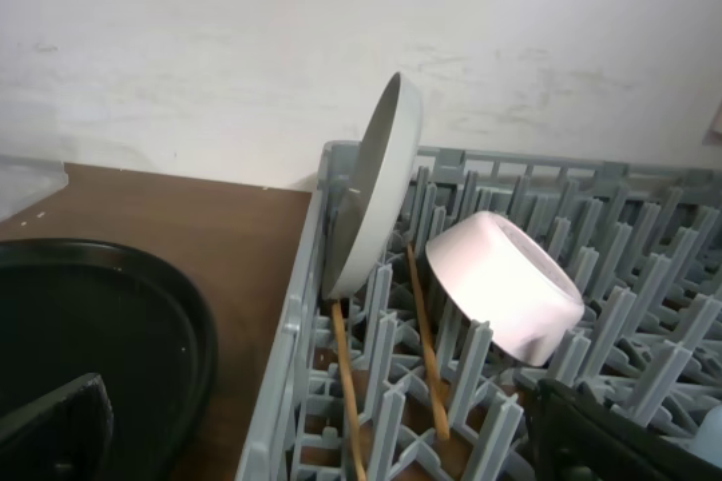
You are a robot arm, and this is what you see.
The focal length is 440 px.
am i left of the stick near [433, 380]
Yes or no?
yes

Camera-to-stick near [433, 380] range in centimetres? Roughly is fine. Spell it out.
thirty centimetres

